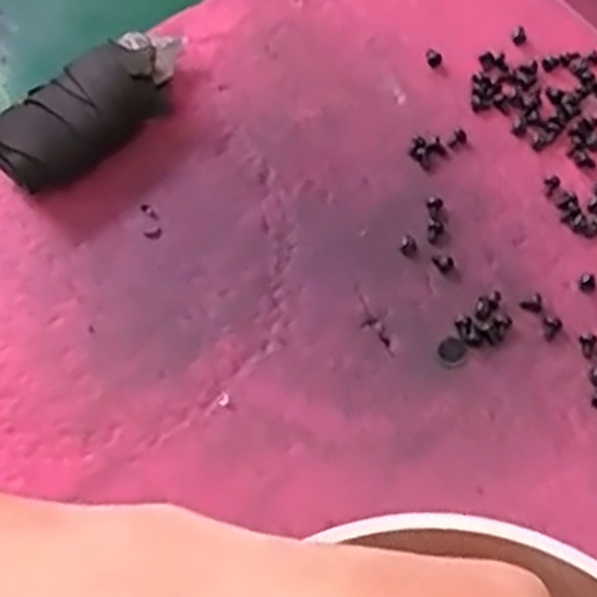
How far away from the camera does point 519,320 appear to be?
10.82 inches

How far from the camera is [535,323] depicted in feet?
0.901

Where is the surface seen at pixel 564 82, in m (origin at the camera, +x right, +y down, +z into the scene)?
(0.090, -0.073, 0.313)

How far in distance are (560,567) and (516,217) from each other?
0.120 m

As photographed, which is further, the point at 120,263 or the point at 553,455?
the point at 120,263

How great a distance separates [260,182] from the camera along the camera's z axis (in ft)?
0.986

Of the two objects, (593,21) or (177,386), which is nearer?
(177,386)

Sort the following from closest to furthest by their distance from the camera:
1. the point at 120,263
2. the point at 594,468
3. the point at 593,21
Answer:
the point at 594,468 < the point at 120,263 < the point at 593,21

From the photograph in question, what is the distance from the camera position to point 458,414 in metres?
0.263

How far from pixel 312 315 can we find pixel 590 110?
118 mm

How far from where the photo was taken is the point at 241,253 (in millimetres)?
287

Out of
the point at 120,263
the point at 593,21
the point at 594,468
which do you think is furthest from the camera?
the point at 593,21

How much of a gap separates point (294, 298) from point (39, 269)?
0.079 metres

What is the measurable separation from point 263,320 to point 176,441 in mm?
43

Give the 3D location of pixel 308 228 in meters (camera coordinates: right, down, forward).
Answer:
(0.003, -0.022, 0.292)

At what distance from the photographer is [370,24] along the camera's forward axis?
32.8 centimetres

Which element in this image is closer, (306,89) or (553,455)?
(553,455)

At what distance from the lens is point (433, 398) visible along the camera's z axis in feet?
0.870

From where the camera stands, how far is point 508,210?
11.54 inches

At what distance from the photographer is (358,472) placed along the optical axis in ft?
0.841

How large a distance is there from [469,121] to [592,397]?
0.101 meters

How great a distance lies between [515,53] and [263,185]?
0.100m

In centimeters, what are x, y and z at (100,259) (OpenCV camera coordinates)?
(-6.1, -1.2, 28.9)
